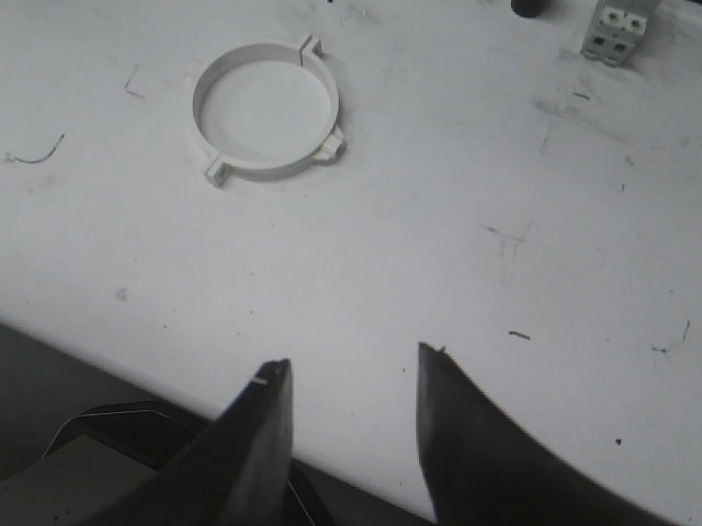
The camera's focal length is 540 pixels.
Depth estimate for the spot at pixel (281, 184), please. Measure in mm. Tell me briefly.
It's about 430 millimetres away.
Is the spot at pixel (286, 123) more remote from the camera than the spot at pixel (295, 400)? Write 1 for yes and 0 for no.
1
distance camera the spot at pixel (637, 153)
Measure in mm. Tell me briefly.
The camera is 435 millimetres from the spot at pixel (637, 153).
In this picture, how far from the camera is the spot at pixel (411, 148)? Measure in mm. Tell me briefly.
I'd estimate 440 millimetres.
